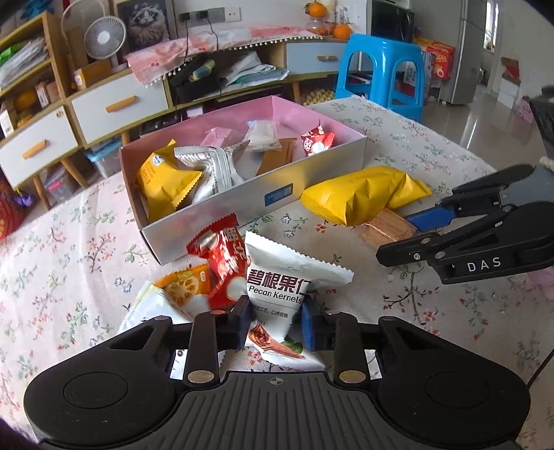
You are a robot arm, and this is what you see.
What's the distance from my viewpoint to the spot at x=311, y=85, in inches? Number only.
50.8
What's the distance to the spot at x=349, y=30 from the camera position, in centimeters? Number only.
103.4
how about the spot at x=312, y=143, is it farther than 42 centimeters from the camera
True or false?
false
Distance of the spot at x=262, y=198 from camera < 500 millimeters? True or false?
true
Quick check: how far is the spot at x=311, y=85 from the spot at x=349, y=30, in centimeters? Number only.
41.7
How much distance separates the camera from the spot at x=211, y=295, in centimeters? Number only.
17.5
